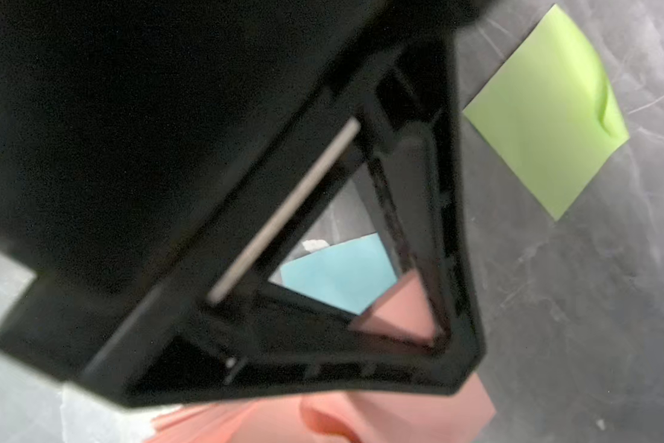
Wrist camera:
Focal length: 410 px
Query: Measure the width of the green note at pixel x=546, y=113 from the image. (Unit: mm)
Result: 73
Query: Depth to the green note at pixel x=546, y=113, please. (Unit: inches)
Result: 8.3
